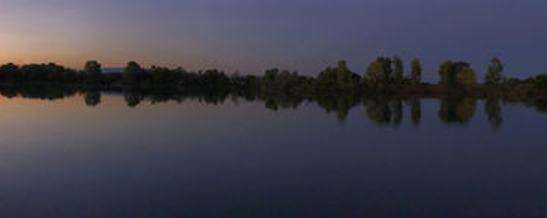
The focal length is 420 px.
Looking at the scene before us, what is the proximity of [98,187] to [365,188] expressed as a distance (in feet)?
32.5

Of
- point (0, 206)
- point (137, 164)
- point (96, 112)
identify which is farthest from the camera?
point (96, 112)

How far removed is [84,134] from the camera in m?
28.5

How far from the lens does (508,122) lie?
153 ft

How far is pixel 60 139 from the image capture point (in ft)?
84.7

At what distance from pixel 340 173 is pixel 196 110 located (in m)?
37.4

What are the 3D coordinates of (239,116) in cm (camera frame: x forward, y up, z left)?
(4692, -82, 402)

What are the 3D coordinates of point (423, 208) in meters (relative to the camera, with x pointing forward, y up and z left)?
(14.50, -3.11, -4.56)

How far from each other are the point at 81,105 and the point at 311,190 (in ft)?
162

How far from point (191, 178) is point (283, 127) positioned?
2080cm

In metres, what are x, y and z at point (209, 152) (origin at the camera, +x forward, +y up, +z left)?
(23.07, -2.39, 3.63)

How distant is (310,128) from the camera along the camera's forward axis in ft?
120

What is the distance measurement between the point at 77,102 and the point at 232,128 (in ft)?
128

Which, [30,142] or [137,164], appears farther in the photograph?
[30,142]

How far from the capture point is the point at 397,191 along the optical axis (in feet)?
53.8

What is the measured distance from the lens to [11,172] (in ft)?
53.2

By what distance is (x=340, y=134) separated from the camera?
33.0 m

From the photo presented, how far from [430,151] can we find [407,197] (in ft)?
37.2

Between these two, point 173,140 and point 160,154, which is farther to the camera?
point 173,140

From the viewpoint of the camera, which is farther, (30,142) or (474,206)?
(30,142)

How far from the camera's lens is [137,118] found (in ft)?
136

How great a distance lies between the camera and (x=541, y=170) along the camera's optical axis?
2199cm

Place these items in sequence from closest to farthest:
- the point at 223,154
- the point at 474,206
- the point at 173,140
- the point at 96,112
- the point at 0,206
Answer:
the point at 0,206
the point at 474,206
the point at 223,154
the point at 173,140
the point at 96,112
